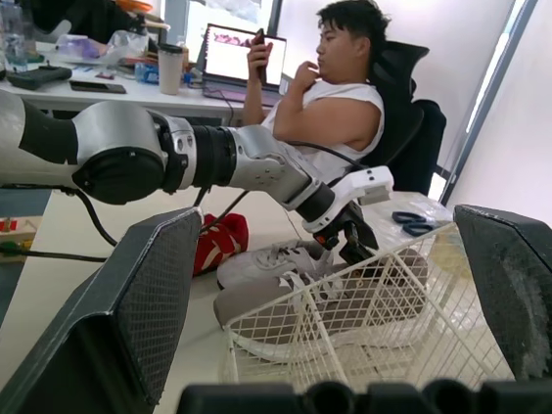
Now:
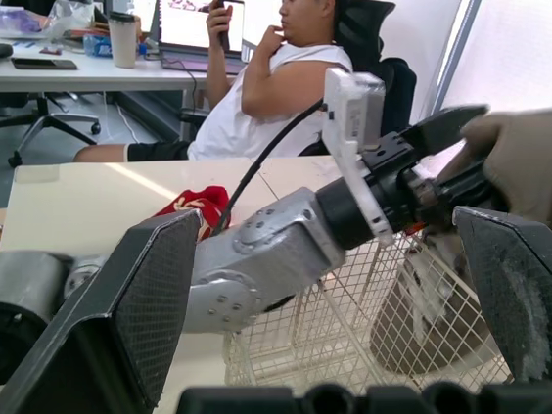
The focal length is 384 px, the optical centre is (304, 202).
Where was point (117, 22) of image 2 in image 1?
[167, 52]
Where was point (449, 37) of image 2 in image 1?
[482, 82]
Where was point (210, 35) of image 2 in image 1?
[250, 69]
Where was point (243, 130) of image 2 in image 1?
hidden
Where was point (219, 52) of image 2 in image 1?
[257, 85]
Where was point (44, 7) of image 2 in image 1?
[105, 36]
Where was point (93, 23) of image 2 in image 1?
[146, 53]
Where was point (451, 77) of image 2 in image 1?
[482, 121]
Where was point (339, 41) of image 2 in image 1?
[372, 81]
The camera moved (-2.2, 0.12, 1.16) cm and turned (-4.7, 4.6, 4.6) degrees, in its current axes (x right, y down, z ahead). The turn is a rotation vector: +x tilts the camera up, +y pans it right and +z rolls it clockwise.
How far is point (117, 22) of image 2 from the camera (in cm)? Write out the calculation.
Same point in image 1: (167, 52)
Lens distortion: small
Without the rotation = (167, 52) rotated by (4.7, -4.6, -4.6) degrees = (111, 22)
Shift in x = 111 - 117 = -6 px, too small to triangulate
Depth ~ 115.7 cm
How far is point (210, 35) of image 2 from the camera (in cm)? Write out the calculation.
Same point in image 1: (250, 69)
Lens distortion: small
Without the rotation = (250, 69) rotated by (4.7, -4.6, -4.6) degrees = (203, 36)
Shift in x = 203 - 210 = -7 px, too small to triangulate
Depth ~ 111.8 cm
